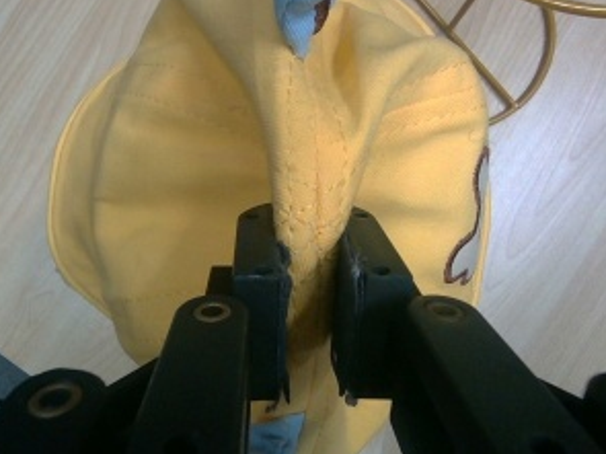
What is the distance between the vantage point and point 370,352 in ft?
0.272

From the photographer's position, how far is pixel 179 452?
0.161 feet

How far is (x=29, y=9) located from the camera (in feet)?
1.143

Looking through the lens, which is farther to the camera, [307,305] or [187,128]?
[187,128]

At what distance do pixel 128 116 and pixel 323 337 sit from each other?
9.5cm

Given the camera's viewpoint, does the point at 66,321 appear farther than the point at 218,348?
Yes

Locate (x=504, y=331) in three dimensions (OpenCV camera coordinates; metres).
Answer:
(0.149, 0.078, 0.347)

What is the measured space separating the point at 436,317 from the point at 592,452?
0.028m

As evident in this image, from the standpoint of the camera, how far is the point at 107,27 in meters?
0.350

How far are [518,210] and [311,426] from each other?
30.5 cm

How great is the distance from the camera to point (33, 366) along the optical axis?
328 millimetres

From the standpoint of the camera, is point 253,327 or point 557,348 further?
point 557,348

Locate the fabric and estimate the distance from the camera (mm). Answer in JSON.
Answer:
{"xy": [309, 245], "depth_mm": 93}

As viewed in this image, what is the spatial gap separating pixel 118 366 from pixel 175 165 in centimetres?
25.6

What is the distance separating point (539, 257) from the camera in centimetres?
35.2

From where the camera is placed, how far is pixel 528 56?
0.363 metres

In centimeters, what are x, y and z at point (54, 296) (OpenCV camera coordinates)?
(-19.6, 5.5, 33.2)

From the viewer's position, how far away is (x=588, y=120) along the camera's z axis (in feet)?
1.187
